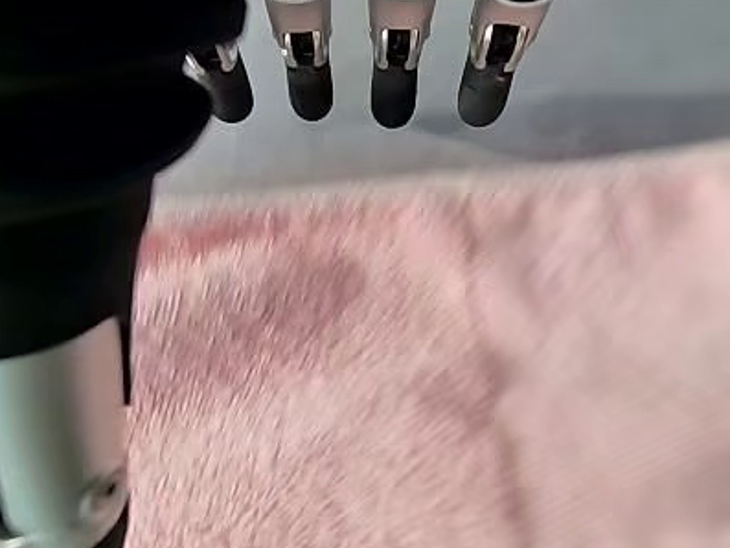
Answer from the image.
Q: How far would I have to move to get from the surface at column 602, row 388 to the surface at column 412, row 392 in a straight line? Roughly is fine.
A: approximately 7 cm
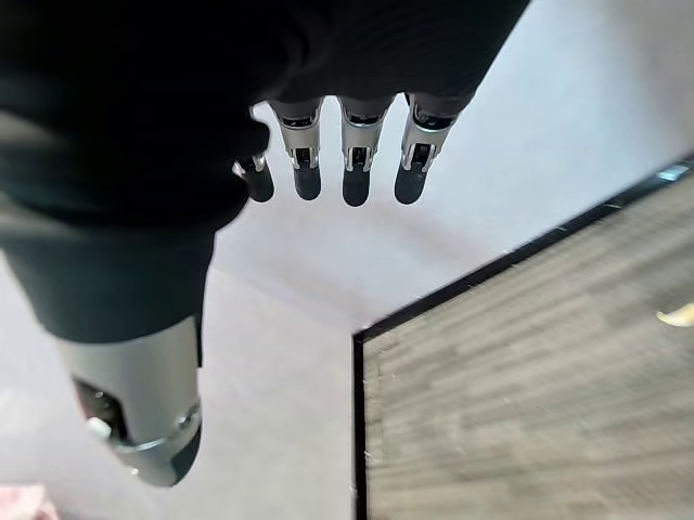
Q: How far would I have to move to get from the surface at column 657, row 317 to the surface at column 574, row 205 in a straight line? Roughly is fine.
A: approximately 26 cm
